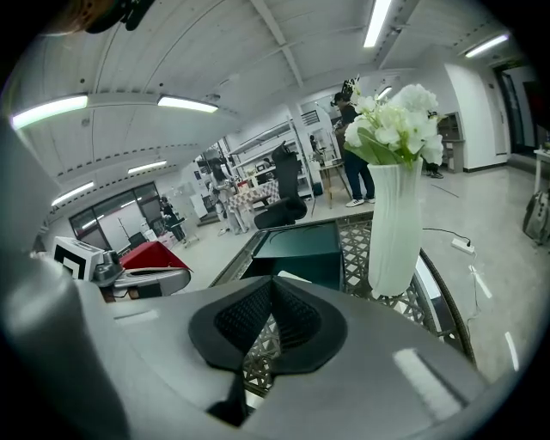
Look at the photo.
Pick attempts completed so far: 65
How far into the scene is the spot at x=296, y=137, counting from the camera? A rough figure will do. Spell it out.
Two hundred sixty-two centimetres.
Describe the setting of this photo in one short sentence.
It is an indoor workspace, like a lab or workshop, with shelves and equipment around the room.
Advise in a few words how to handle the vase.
Grip it gently and keep it upright.
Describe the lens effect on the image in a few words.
Strong fisheye distortion with dark corners.
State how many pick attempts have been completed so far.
65 pick attempts have been completed so far.
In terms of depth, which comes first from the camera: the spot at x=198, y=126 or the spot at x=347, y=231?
The spot at x=347, y=231.
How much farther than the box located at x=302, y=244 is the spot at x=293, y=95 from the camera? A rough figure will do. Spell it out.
Two hundred twenty centimetres.
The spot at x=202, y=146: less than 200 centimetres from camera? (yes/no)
No.
